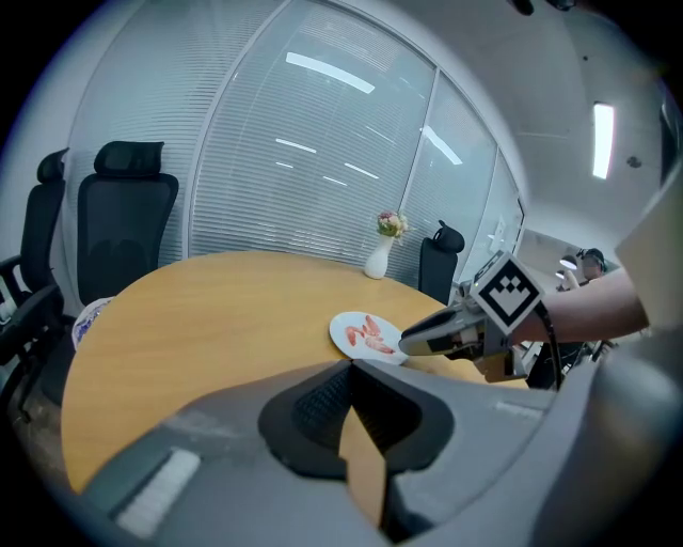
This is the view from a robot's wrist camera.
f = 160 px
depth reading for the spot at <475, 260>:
1479 mm
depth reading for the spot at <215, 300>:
252 mm
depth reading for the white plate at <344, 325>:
294 mm
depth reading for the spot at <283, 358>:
193 mm
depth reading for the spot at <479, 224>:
1295 mm
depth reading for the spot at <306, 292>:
404 mm
